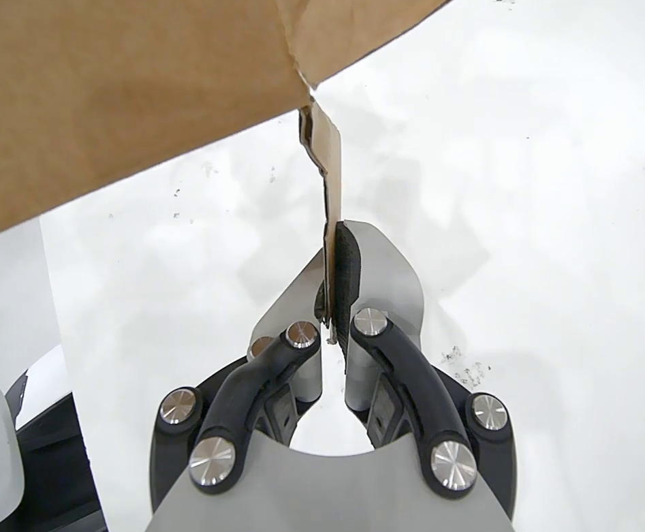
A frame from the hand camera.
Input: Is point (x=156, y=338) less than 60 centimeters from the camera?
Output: Yep
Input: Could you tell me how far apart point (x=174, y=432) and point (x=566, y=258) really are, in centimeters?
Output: 20.6 centimeters
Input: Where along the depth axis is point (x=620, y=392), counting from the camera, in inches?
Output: 6.3 inches
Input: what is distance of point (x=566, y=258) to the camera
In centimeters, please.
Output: 18.0 centimeters
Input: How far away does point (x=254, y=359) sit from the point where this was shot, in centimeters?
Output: 7.7 centimeters
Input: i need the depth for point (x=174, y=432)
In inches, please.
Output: 2.9 inches
